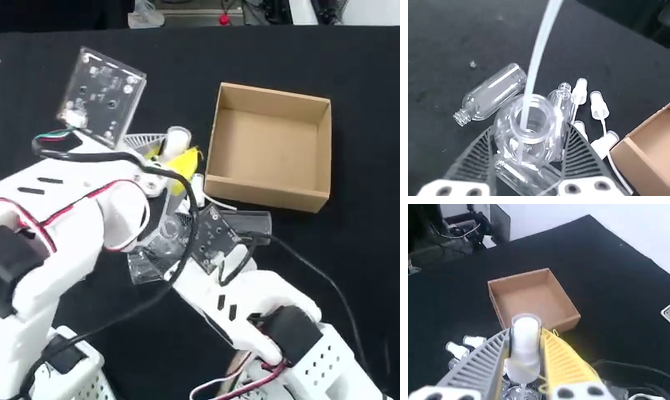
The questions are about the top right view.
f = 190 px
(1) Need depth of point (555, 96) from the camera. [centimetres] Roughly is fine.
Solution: 25 centimetres.
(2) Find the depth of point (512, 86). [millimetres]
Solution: 263 millimetres.
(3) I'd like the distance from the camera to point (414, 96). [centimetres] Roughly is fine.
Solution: 25 centimetres.
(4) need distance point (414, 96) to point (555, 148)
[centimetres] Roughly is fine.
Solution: 23 centimetres.
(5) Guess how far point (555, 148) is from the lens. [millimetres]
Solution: 114 millimetres.
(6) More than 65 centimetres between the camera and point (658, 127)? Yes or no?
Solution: No.
